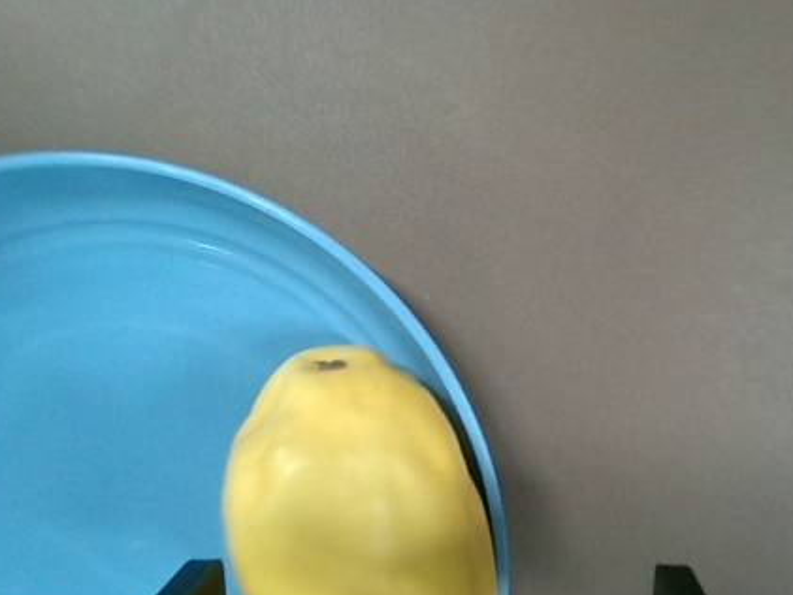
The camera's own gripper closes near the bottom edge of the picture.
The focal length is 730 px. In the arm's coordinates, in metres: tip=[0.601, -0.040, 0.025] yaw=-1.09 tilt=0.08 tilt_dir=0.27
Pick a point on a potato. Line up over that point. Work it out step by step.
Potato: pixel (362, 541)
Spot straight below the gripper: (446, 582)
Offset right in the picture: about -0.015 m
Offset up in the picture: about 0.017 m
Picture right, in the arm's axes = (cos(yaw), sin(yaw)) = (cos(-1.09), sin(-1.09)) = (0.462, -0.887)
Picture up, in the arm's axes = (-sin(yaw), cos(yaw)) = (0.887, 0.462)
Move = offset right * picture right + offset up * picture up = -0.015 * (0.462, -0.887) + 0.017 * (0.887, 0.462) = (0.008, 0.021) m
Target = tip + move = (0.601, -0.040) + (0.008, 0.021) = (0.609, -0.019) m
Length of the move = sqrt(0.008^2 + 0.021^2) = 0.022 m
Lined up before moving (within 0.02 m)? 0.022 >= 0.02, so no
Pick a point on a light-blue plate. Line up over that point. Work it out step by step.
Light-blue plate: pixel (57, 409)
Spot straight below the gripper: (446, 582)
Offset right in the picture: about -0.102 m
Offset up in the picture: about 0.035 m
Picture right, in the arm's axes = (cos(yaw), sin(yaw)) = (cos(-1.09), sin(-1.09)) = (0.462, -0.887)
Picture up, in the arm's axes = (-sin(yaw), cos(yaw)) = (0.887, 0.462)
Move = offset right * picture right + offset up * picture up = -0.102 * (0.462, -0.887) + 0.035 * (0.887, 0.462) = (-0.016, 0.107) m
Target = tip + move = (0.601, -0.040) + (-0.016, 0.107) = (0.585, 0.067) m
Length of the move = sqrt((-0.016)^2 + 0.107^2) = 0.108 m
Lined up before moving (within 0.02 m)? 0.108 >= 0.02, so no
